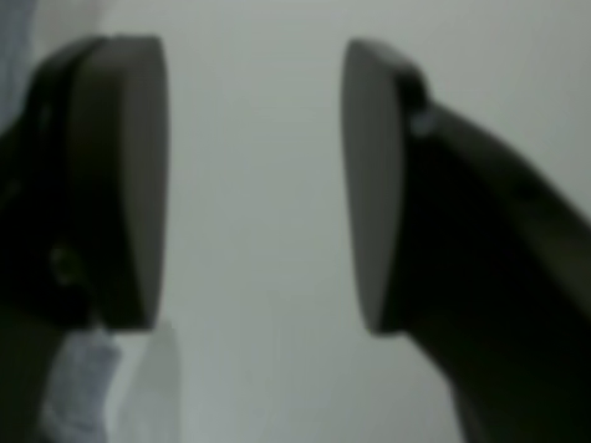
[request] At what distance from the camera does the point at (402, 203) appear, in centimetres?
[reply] 8.9
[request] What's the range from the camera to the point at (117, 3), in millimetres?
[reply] 189
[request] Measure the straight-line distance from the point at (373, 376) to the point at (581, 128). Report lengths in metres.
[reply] 0.122
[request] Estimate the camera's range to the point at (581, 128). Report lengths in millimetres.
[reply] 265
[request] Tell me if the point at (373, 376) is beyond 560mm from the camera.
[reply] no
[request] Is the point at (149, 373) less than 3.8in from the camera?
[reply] no
